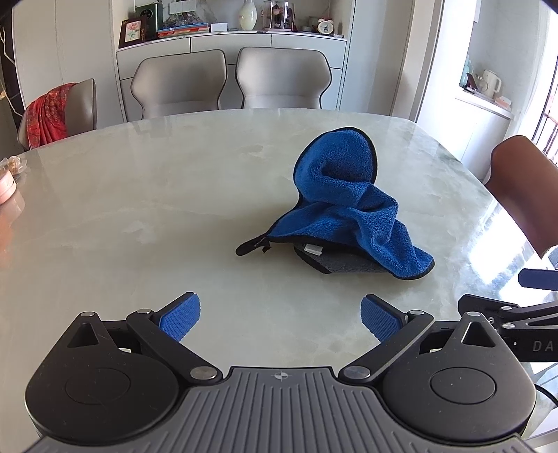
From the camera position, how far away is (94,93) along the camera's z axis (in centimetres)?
80.6

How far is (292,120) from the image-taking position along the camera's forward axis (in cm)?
70.6

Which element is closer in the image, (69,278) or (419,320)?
(419,320)

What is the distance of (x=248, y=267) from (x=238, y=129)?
0.43 m

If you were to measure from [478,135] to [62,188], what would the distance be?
2.59 metres

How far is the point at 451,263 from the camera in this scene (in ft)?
1.25

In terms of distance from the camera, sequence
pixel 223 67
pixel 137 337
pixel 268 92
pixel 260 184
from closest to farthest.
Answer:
pixel 137 337, pixel 260 184, pixel 223 67, pixel 268 92

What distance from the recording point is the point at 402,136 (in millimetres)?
721

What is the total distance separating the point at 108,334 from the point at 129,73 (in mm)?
1592

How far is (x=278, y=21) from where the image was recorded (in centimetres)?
120.7

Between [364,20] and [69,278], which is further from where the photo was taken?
[364,20]

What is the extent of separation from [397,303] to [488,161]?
98.54 inches

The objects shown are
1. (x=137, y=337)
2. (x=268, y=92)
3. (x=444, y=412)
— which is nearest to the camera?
(x=444, y=412)

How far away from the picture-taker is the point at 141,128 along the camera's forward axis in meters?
0.65

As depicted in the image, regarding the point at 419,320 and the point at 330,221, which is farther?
the point at 330,221

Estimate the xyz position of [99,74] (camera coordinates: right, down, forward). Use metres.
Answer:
(-1.045, -0.917, 1.014)

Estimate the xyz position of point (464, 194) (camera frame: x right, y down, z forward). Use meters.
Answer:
(0.460, -0.101, 0.539)

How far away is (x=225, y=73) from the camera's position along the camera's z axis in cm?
103.4

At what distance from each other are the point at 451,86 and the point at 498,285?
1443 mm

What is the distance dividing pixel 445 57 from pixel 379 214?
1.47 m

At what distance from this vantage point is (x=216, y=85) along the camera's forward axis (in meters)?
1.06

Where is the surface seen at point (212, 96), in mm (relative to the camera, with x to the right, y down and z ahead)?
(-328, -659, 1100)

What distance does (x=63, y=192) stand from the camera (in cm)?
44.0
